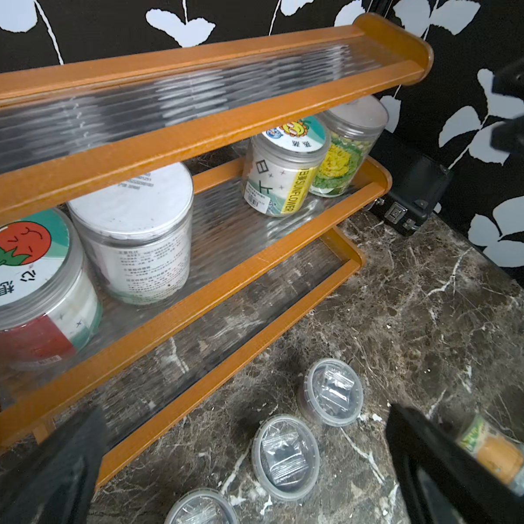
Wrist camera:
1. Which way should I jog the tool to line it up with the tin can at [287, 151], left or right?
1. right
2. left
1
2. For the gripper to line up with the tin can at [287, 151], what vertical move in the gripper's own frame is needed?
1. down by 43 millimeters
2. up by 43 millimeters
2
